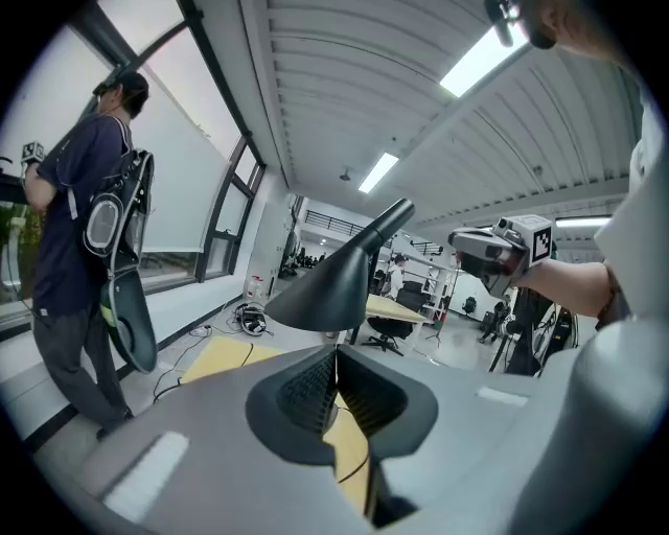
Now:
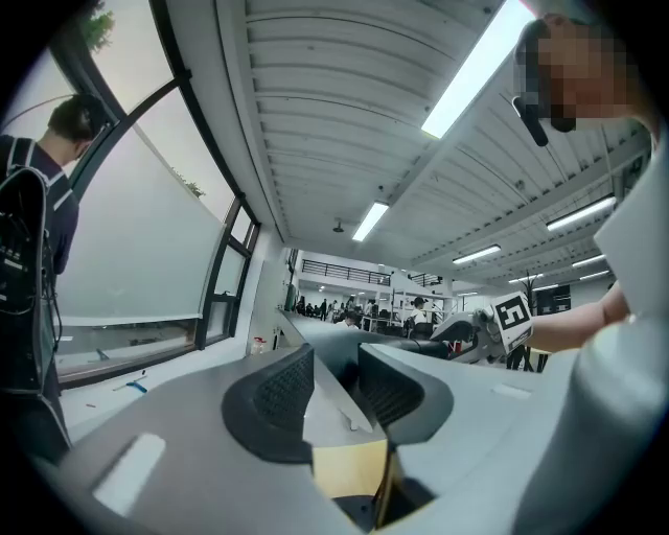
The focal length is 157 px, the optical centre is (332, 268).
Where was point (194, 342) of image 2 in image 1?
[195, 275]
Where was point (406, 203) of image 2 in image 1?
[418, 160]
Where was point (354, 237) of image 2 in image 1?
[361, 188]
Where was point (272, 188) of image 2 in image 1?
[280, 129]
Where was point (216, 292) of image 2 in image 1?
[218, 229]
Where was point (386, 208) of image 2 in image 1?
[396, 160]
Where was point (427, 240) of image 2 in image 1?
[434, 205]
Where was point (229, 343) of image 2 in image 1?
[228, 279]
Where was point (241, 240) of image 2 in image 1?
[246, 180]
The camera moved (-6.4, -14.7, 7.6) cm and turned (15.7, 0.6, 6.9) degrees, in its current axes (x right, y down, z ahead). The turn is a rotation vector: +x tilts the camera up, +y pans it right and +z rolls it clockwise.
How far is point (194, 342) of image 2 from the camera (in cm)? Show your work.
Same point in image 1: (195, 275)
Lens distortion: too large to triangulate
Depth ≈ 146.0 cm
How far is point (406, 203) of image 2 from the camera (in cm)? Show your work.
Same point in image 1: (418, 160)
Lens distortion: too large to triangulate
Depth ≈ 220.7 cm
